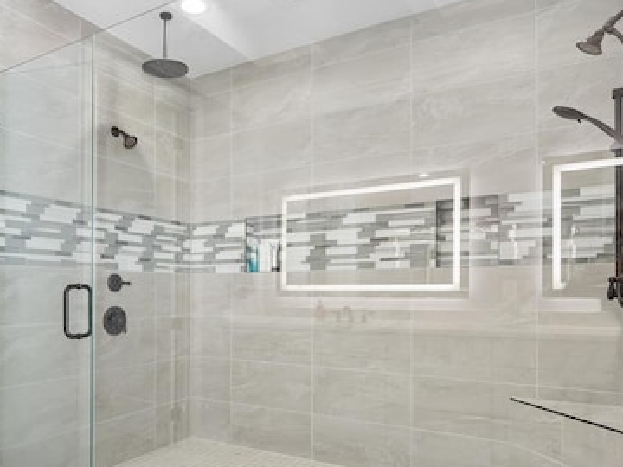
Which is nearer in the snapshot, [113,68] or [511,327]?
[511,327]

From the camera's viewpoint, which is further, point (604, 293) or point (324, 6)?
point (324, 6)

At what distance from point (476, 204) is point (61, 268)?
5.56 ft

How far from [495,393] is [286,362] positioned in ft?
2.73

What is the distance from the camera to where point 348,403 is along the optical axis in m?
2.08

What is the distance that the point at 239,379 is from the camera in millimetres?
2252

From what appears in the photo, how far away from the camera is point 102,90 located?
2223 mm

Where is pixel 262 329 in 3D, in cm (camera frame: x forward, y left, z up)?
(224, 23, -43)

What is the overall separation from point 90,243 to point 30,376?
2.23 ft

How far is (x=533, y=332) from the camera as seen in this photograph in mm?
1749

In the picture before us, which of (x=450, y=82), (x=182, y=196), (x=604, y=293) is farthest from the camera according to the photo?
(x=182, y=196)

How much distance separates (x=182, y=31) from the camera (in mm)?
2230

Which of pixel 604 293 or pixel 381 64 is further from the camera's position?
pixel 381 64

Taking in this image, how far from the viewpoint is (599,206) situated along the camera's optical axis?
157 cm

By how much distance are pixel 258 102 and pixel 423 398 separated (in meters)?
1.40

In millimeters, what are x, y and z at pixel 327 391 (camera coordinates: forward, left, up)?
(2121, -62, -664)

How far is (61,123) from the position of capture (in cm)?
226

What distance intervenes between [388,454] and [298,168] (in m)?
1.20

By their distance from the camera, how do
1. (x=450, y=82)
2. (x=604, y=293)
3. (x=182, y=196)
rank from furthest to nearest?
(x=182, y=196) > (x=450, y=82) > (x=604, y=293)

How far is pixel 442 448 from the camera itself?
6.12ft

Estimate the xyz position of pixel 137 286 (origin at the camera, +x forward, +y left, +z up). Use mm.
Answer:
(2173, 766, -232)

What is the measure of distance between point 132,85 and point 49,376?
1.33 m

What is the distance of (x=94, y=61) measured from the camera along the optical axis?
2209mm
